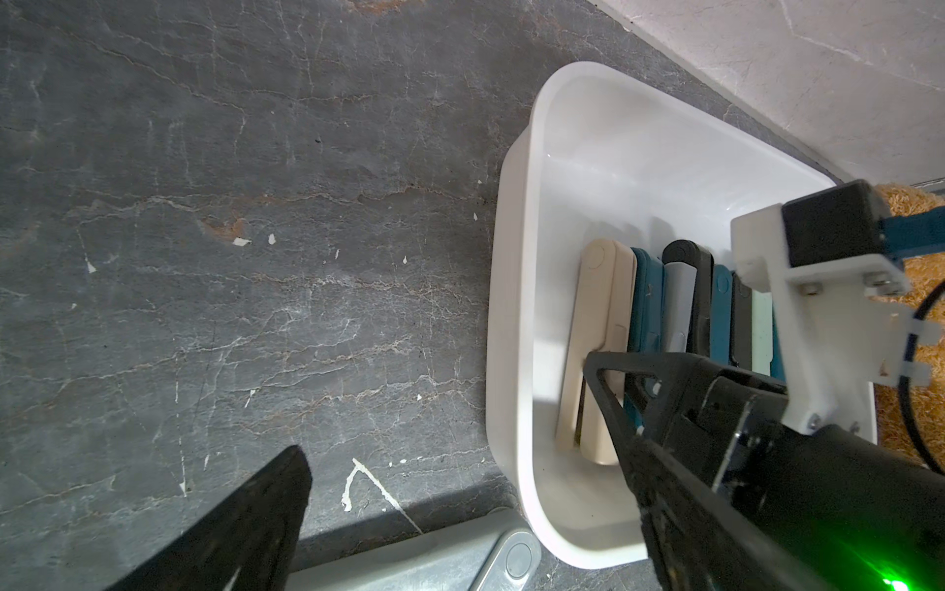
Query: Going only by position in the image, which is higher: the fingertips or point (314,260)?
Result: Point (314,260).
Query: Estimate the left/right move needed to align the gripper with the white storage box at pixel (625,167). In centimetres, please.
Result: Right by 12.5 cm.
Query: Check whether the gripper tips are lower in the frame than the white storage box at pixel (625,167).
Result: Yes.
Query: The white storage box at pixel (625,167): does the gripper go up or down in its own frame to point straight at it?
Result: Up.
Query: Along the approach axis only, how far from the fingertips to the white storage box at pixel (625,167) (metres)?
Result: 0.219 m.
